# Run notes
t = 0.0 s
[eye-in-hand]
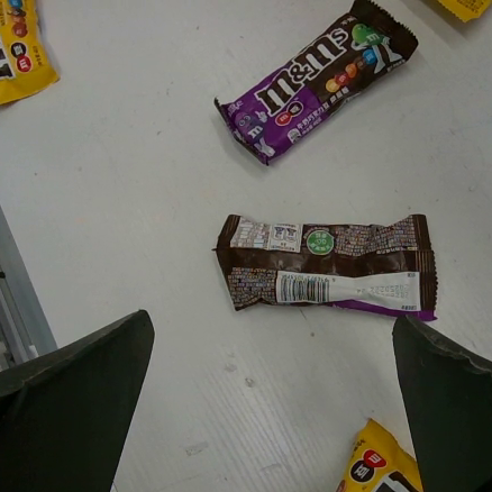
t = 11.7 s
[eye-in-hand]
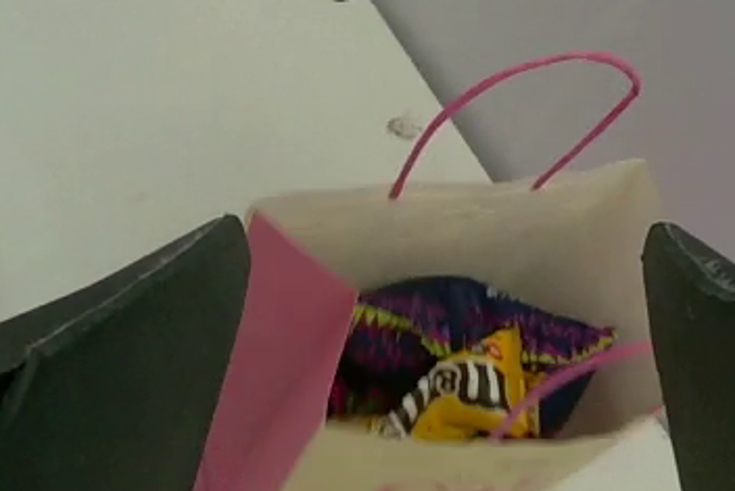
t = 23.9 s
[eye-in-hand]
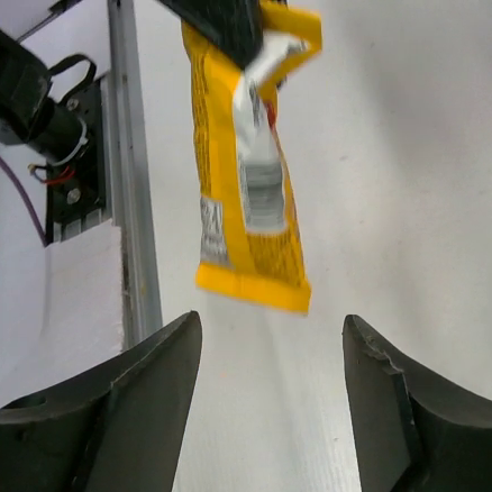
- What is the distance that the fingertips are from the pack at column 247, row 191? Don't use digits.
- Six centimetres.
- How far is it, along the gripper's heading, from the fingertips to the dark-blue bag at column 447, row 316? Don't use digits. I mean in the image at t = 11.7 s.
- Twelve centimetres.
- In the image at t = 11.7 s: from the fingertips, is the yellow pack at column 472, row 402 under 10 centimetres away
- No.
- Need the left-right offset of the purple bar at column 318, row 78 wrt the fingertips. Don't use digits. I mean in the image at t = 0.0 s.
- Right: two centimetres.
